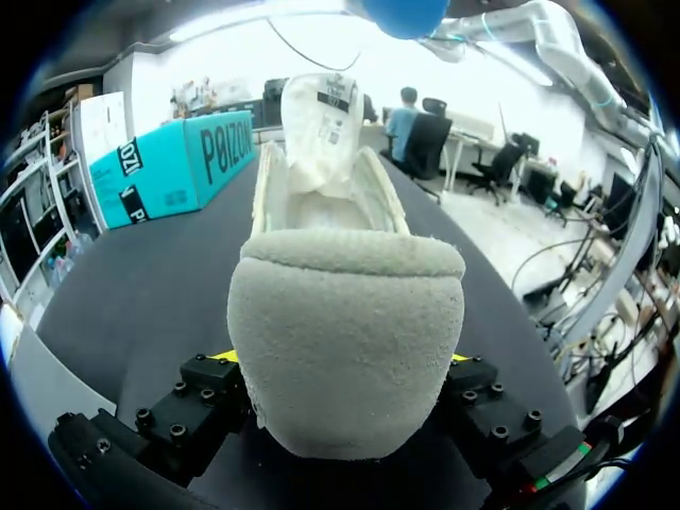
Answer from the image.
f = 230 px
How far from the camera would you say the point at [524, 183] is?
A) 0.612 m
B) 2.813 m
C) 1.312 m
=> B)
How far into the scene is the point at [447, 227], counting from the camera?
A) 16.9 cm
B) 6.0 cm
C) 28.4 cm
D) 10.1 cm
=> C)
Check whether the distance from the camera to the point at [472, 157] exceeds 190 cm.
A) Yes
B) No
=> A)
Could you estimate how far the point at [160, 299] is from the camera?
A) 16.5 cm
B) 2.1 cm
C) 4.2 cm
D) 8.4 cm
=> A)
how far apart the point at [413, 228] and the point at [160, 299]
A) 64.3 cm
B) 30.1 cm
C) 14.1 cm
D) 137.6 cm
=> B)
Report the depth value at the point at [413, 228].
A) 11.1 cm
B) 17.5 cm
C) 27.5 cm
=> C)
